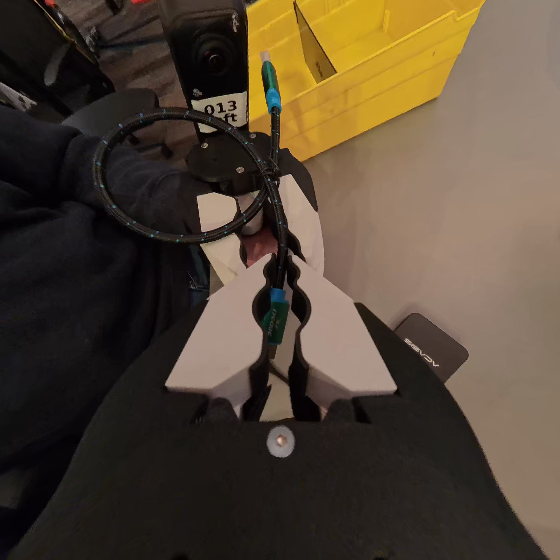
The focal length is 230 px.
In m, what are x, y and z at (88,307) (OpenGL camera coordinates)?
(-0.219, -0.032, -0.269)

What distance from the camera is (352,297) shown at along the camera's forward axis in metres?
0.279

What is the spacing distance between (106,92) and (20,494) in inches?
66.31

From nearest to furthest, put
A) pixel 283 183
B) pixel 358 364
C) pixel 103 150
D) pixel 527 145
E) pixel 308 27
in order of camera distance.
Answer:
1. pixel 358 364
2. pixel 103 150
3. pixel 283 183
4. pixel 527 145
5. pixel 308 27

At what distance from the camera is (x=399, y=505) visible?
0.041m

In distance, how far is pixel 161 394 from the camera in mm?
62

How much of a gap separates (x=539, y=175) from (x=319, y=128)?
25.3 cm

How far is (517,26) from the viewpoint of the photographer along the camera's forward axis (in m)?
0.318

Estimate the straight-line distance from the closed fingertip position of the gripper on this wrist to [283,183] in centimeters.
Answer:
6.0

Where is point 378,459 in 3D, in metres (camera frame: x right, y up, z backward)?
(0.020, -0.036, -0.047)

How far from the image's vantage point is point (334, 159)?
34.3 cm

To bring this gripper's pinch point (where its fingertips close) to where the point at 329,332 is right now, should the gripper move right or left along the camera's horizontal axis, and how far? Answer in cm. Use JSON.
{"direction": "right", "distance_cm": 1.7}

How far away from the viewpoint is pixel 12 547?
0.212m

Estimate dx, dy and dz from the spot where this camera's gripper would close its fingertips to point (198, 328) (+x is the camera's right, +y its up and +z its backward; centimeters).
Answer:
(-2.9, -3.2, 7.1)

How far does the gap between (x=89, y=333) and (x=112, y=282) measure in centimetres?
6.5

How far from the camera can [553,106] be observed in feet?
0.900

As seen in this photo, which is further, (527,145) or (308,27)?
(308,27)

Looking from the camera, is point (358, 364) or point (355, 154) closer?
point (358, 364)

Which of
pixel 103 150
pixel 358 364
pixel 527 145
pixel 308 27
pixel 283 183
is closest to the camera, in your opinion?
pixel 358 364

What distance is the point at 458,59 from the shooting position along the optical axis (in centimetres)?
33.0

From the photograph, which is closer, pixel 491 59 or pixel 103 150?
pixel 103 150

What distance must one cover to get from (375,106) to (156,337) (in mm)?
424

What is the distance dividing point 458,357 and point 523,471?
9.7cm

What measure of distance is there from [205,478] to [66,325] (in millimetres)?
298

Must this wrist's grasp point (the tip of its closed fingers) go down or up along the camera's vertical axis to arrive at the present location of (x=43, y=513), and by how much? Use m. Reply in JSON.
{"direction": "down", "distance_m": 0.058}

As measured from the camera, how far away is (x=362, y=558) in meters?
0.036

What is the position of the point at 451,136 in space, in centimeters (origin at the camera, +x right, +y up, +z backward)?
(21.9, 18.3, -30.1)
